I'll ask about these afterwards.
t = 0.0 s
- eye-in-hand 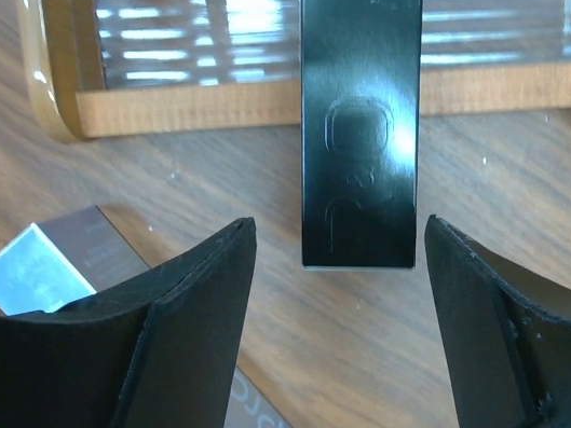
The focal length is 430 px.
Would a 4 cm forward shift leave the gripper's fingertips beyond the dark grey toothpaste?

Yes.

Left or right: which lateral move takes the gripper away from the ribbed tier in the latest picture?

Right.

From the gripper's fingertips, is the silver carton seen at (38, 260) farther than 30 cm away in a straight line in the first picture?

No.

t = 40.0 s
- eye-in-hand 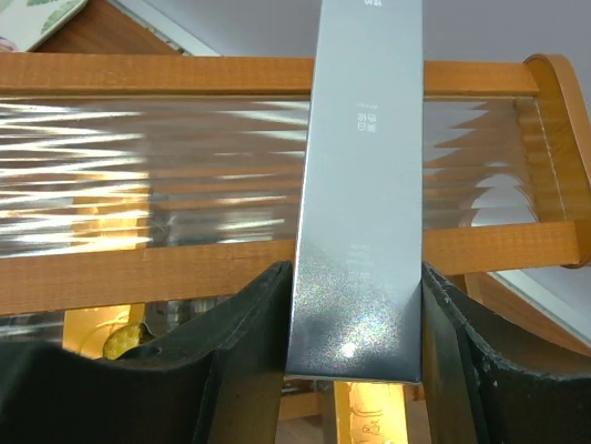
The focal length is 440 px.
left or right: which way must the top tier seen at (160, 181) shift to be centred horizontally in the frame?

Right.

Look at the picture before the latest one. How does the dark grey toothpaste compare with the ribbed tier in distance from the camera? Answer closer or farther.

Closer.

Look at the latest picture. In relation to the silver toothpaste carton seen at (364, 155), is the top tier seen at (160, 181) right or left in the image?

Left.

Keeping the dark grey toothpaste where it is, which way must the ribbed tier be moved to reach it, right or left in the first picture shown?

Right.

